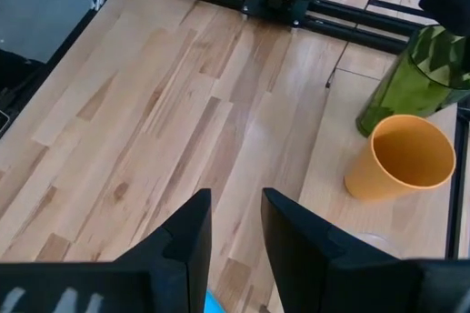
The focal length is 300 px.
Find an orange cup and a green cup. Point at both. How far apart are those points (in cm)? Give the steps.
Orange cup: at (403, 158), depth ≈ 37.6 cm
Green cup: at (425, 72), depth ≈ 34.6 cm
Difference across the image ≈ 10.3 cm
Depth difference = 37.6 − 34.6 = 3.0 cm
Total distance = √(difference across the image² + depth difference²) = √(10.3² + 3.0²) = 10.7 cm
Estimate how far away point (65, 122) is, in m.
0.534
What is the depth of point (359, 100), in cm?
48.4
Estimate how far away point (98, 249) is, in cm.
44.5
